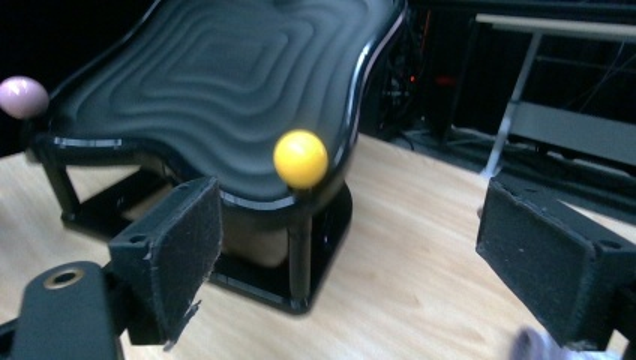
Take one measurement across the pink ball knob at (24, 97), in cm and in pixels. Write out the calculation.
True size: about 3.4 cm
Endpoints: (24, 77), (24, 119)
Size in pixels = 119 - 77 = 42 px
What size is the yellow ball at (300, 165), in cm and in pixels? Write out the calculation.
True size: about 3.2 cm
Endpoints: (300, 131), (300, 188)
Size in pixels = 188 - 131 = 57 px
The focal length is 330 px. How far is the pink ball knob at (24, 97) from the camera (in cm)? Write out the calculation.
Depth = focal length * true size / size in pixels = 330 * 3.4 / 42 = 26.7 cm
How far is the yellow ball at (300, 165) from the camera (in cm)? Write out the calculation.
Depth = focal length * true size / size in pixels = 330 * 3.2 / 57 = 18.5 cm
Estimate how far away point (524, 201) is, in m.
0.076
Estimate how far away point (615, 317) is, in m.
0.061
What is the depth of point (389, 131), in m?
1.864
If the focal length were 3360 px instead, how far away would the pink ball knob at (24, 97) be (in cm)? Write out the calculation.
Depth = focal length * true size / size in pixels = 3360 * 3.4 / 42 = 272.0 cm
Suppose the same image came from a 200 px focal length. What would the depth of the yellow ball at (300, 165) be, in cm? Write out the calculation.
Depth = focal length * true size / size in pixels = 200 * 3.2 / 57 = 11.2 cm
